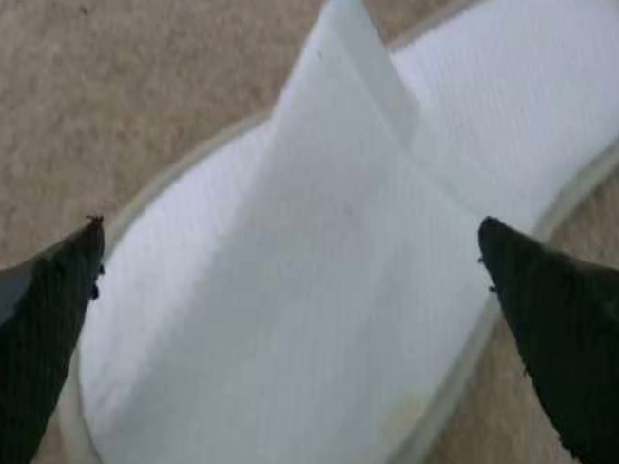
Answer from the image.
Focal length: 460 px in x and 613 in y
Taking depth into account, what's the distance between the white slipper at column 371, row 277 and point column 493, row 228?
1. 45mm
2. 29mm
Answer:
1
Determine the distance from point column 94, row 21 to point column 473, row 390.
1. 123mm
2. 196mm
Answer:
2
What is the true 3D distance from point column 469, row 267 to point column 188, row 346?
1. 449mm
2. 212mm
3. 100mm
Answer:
3
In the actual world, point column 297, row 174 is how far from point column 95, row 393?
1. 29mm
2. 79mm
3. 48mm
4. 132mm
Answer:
2
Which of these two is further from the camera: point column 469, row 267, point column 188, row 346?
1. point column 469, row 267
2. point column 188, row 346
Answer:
1
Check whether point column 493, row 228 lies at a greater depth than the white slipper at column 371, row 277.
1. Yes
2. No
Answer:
2
